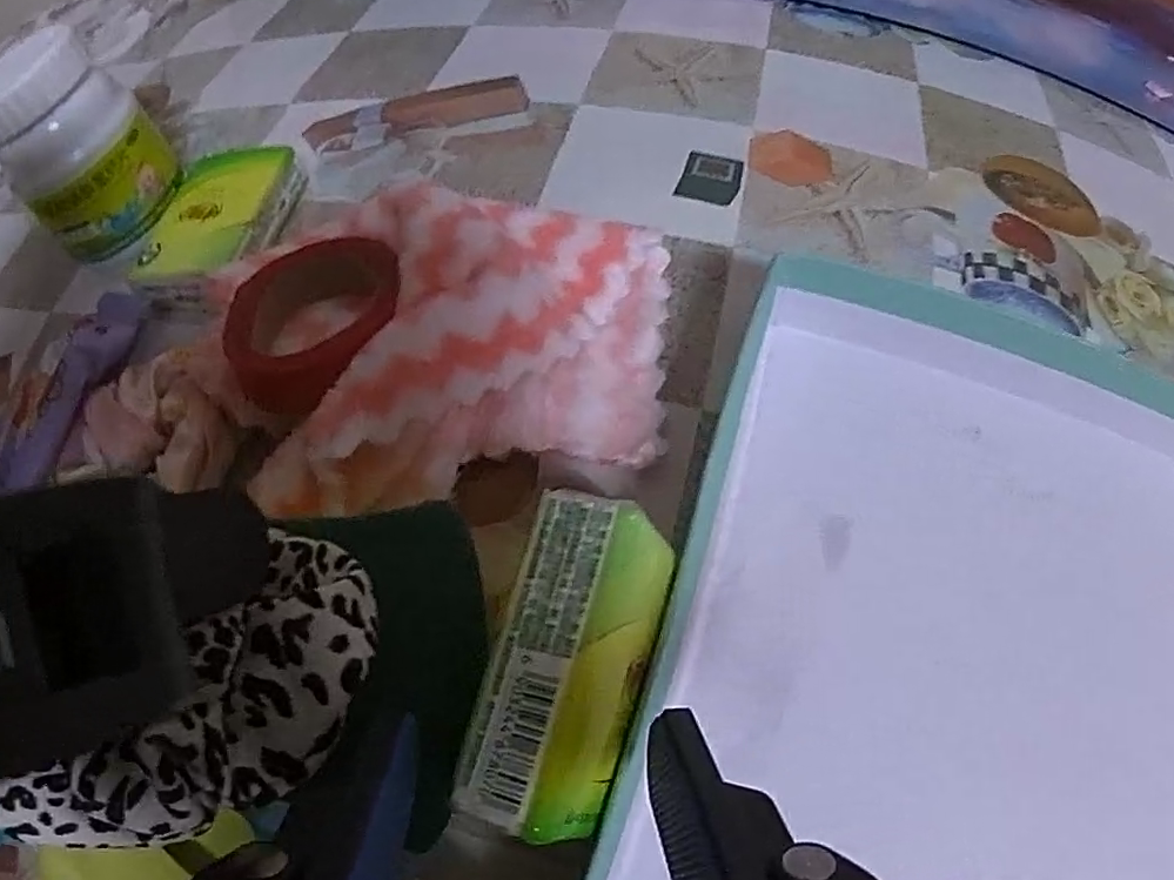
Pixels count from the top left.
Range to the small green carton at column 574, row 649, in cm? 12.8
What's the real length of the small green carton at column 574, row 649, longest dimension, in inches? 2.5
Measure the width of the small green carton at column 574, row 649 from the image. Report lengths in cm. 3.0
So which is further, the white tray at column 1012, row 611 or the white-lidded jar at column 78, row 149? white-lidded jar
